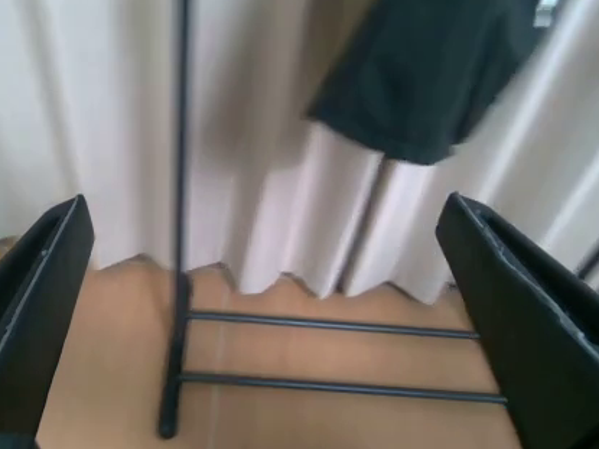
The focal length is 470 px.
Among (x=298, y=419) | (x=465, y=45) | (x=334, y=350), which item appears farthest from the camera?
(x=334, y=350)

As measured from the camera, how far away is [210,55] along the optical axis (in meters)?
0.83

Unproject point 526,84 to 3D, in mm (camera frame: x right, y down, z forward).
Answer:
(385, -241, 869)

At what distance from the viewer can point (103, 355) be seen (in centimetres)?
100.1

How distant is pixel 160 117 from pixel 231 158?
0.565ft

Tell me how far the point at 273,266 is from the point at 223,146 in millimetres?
335

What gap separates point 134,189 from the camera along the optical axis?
1.06 m

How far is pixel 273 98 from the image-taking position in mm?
864

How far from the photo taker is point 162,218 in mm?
1099

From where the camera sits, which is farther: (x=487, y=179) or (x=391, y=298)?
(x=391, y=298)

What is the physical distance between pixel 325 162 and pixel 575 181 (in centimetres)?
49.4

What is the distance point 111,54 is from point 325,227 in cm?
57.7

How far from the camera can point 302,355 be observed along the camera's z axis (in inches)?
43.26

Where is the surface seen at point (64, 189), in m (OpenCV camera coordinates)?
(-0.538, -0.080, 1.019)

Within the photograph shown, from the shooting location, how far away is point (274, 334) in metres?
1.13

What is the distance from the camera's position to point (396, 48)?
42.1cm

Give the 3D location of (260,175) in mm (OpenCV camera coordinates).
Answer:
(-81, -100, 962)

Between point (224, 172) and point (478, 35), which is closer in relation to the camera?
point (478, 35)

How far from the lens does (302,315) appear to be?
1183 millimetres

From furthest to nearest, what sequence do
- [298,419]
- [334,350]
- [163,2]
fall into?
1. [334,350]
2. [298,419]
3. [163,2]

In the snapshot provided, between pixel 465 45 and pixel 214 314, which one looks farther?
pixel 214 314

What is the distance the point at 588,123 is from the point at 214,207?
2.498 ft

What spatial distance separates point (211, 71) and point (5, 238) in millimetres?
778
